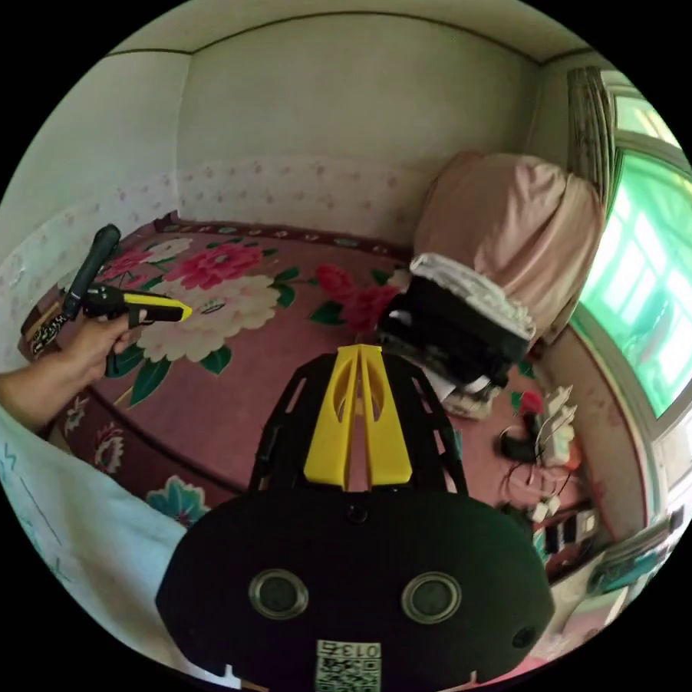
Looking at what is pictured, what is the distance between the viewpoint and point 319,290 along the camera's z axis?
113.0 cm

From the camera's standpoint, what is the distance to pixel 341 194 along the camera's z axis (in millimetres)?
1648

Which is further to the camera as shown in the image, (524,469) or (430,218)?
(430,218)

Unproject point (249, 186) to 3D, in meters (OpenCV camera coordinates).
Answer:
(-0.963, -1.564, 1.667)

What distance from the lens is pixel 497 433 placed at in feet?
2.00

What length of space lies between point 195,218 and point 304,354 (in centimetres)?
245.7

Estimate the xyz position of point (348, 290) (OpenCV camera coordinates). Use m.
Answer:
(0.013, -0.308, 1.167)

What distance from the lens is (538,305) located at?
2.516 feet

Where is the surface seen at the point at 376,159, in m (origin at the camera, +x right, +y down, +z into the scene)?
(0.231, -1.536, 1.366)

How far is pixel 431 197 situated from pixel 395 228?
1.458 ft

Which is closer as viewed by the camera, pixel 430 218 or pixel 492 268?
pixel 492 268

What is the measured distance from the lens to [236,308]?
0.94 metres

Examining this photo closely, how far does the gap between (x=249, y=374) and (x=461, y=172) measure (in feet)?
5.53

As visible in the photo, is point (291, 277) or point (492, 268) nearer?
point (492, 268)

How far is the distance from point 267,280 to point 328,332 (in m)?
0.55

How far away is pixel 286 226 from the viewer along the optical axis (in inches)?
74.86

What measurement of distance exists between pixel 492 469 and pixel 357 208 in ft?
6.74

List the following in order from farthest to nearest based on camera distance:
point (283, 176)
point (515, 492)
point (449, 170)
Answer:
point (283, 176) > point (449, 170) > point (515, 492)

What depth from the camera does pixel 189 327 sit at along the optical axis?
802 mm

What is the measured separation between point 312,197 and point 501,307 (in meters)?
1.89

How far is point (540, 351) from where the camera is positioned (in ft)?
3.05

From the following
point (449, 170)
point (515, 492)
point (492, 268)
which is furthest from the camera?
point (449, 170)

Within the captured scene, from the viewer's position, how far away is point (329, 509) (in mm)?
46
